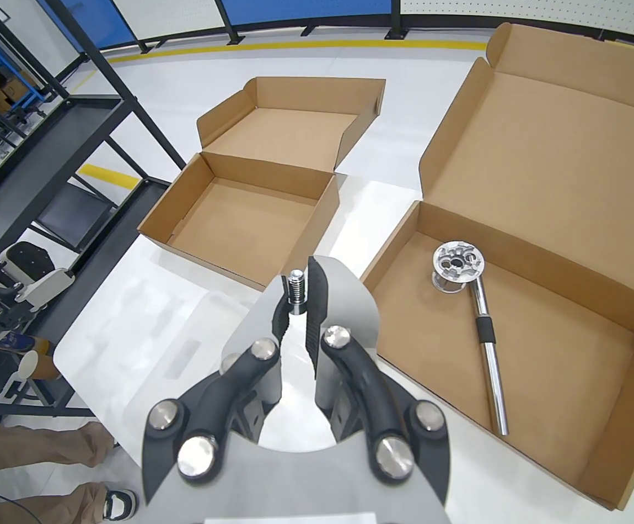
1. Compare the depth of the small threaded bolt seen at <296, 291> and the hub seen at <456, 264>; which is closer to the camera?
The small threaded bolt.
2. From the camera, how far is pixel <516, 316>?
Its depth is about 34.1cm.
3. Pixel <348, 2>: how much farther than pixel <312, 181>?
My estimate is 118.6cm.
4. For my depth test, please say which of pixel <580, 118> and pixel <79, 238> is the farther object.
I think pixel <79, 238>.
